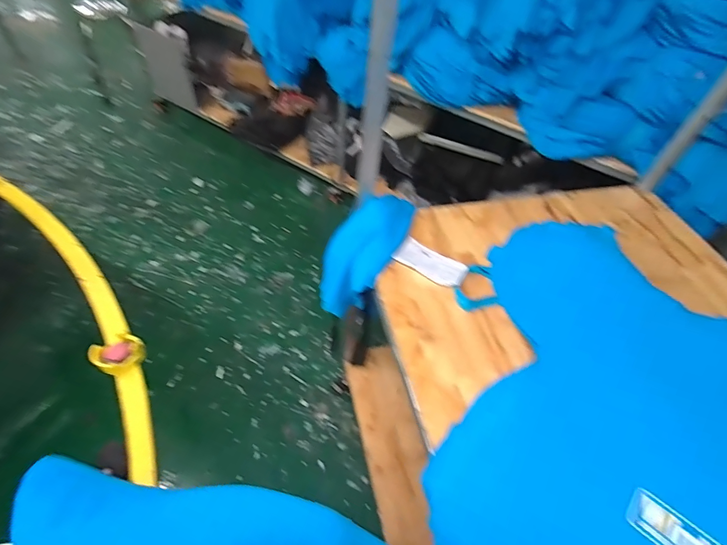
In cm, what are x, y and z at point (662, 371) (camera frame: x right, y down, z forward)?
(50.1, 16.7, 65.1)

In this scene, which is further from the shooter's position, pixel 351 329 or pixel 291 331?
pixel 291 331

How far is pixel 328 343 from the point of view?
1.56 m

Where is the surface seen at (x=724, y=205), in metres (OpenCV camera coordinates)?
(1.022, -0.190, 1.102)

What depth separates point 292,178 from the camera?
2168 mm

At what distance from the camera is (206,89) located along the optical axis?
2.44 metres

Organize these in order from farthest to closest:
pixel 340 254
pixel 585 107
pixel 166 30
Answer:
pixel 166 30, pixel 585 107, pixel 340 254

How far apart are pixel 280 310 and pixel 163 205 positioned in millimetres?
922

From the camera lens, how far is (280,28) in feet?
5.14

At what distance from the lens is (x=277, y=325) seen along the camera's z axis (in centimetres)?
160.4

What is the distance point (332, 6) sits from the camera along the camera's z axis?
160.0cm

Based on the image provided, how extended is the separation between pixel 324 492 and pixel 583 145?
1.37 metres

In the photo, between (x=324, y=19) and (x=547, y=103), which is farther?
(x=324, y=19)

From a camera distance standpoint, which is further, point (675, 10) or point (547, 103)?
point (547, 103)

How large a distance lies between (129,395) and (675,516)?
87.1cm

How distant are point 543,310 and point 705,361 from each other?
0.830 ft

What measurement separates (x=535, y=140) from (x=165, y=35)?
217.7 centimetres

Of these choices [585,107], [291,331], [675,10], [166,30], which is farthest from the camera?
[166,30]

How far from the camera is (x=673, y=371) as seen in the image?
644 millimetres

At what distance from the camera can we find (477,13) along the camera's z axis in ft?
3.81

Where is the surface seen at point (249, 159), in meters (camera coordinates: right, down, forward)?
(-0.651, -0.642, 2.212)

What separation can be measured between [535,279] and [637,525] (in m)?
0.43

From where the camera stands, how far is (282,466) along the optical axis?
1.28 metres
